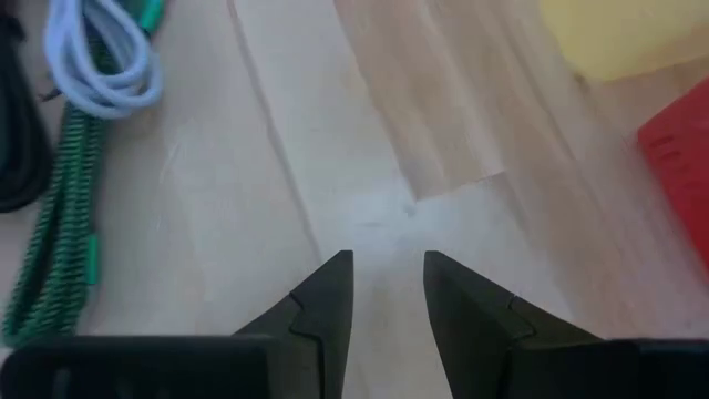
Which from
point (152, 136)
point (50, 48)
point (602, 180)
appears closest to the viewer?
point (50, 48)

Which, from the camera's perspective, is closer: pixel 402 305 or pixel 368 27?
pixel 402 305

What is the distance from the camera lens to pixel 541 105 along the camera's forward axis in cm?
16.9

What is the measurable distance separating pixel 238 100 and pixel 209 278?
74 mm

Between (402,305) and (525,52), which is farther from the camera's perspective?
(525,52)

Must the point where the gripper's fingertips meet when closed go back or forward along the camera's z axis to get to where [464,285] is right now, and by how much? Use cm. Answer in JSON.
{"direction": "back", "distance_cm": 2.9}

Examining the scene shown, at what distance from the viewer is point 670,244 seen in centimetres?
15.9

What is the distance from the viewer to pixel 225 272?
0.134m

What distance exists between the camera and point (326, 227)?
14.2 cm

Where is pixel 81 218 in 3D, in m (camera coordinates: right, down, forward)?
(-0.091, 0.006, 0.119)

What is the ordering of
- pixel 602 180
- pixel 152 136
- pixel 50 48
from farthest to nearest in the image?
pixel 602 180 → pixel 152 136 → pixel 50 48

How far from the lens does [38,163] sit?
0.404ft

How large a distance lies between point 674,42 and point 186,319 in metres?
0.238

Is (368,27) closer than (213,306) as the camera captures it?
No

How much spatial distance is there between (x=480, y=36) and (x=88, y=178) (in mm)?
177

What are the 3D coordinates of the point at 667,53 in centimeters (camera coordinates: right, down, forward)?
(14.8, -7.0, 17.0)

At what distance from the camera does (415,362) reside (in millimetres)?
134

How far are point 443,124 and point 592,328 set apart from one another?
104 mm

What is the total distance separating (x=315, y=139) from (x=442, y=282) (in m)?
0.086

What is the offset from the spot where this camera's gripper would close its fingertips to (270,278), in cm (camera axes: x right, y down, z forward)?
(-4.2, 1.0, 2.6)

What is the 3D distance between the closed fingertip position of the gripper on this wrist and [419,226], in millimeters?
42

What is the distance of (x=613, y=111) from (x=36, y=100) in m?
0.253

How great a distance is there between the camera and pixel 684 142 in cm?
14.6

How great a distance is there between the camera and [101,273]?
12.8 centimetres

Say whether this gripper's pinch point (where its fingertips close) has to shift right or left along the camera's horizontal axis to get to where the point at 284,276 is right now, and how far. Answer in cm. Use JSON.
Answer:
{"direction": "left", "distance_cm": 3.8}

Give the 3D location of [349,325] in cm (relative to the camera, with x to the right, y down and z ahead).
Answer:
(-0.2, 3.3, 9.6)

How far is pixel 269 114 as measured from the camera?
0.151 m
